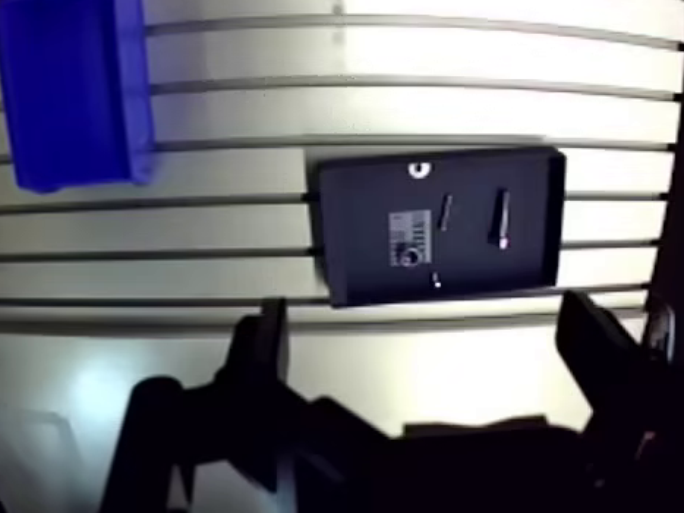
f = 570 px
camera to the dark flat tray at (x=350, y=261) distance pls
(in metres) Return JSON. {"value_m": 0.496}
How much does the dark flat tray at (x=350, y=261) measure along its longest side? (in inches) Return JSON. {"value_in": 8.8}
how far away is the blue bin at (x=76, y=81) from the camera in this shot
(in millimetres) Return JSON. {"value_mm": 430}
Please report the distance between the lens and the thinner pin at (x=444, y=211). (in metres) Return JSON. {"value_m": 0.478}
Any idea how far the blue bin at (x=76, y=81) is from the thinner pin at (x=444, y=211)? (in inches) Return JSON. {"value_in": 13.2}
